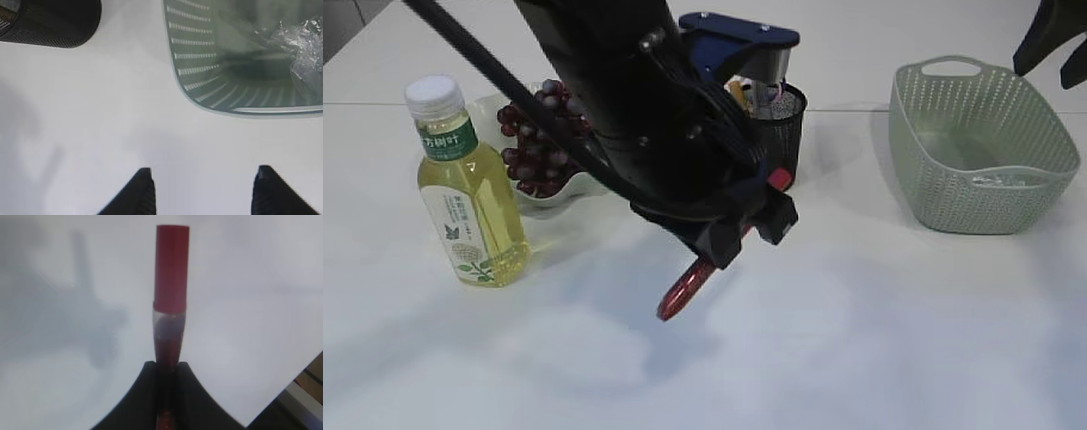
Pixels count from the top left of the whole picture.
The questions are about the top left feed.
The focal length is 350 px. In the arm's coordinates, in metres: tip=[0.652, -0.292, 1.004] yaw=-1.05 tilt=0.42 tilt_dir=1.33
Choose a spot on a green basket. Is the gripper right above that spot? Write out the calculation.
Green basket: pixel (190, 53)
Going straight down, the gripper lands at: (250, 119)
Error right in the image ≈ -0.053 m
Error up in the image ≈ 0.042 m
Image right, in the arm's axes = (cos(yaw), sin(yaw)) = (cos(-1.05), sin(-1.05)) = (0.498, -0.867)
Image up, in the arm's axes = (-sin(yaw), cos(yaw)) = (0.867, 0.498)
Move = error right × image right + error up × image up = -0.053 × (0.498, -0.867) + 0.042 × (0.867, 0.498) = (0.010, 0.067) m
Target = tip + move = (0.652, -0.292) + (0.010, 0.067) = (0.662, -0.225) m
Length of the move = √(0.010² + 0.067²) = 0.068 m
Lined up (within 0.02 m)? 0.068 ≥ 0.02, so no
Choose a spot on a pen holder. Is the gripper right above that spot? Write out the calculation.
Pen holder: pixel (45, 7)
Going straight down, the gripper lands at: (250, 119)
Error right in the image ≈ -0.172 m
Error up in the image ≈ 0.079 m
Image right, in the arm's axes = (cos(yaw), sin(yaw)) = (cos(-1.05), sin(-1.05)) = (0.498, -0.867)
Image up, in the arm's axes = (-sin(yaw), cos(yaw)) = (0.867, 0.498)
Move = error right × image right + error up × image up = -0.172 × (0.498, -0.867) + 0.079 × (0.867, 0.498) = (-0.017, 0.188) m
Target = tip + move = (0.652, -0.292) + (-0.017, 0.188) = (0.635, -0.104) m
Length of the move = √((-0.017)² + 0.188²) = 0.189 m
Lined up (within 0.02 m)? 0.189 ≥ 0.02, so no
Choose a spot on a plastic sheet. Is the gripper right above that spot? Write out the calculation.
Plastic sheet: pixel (313, 53)
Going straight down, the gripper lands at: (250, 119)
Error right in the image ≈ 0.038 m
Error up in the image ≈ 0.043 m
Image right, in the arm's axes = (cos(yaw), sin(yaw)) = (cos(-1.05), sin(-1.05)) = (0.498, -0.867)
Image up, in the arm's axes = (-sin(yaw), cos(yaw)) = (0.867, 0.498)
Move = error right × image right + error up × image up = 0.038 × (0.498, -0.867) + 0.043 × (0.867, 0.498) = (0.056, -0.012) m
Target = tip + move = (0.652, -0.292) + (0.056, -0.012) = (0.708, -0.304) m
Length of the move = √(0.056² + (-0.012)²) = 0.057 m
Lined up (within 0.02 m)? 0.057 ≥ 0.02, so no
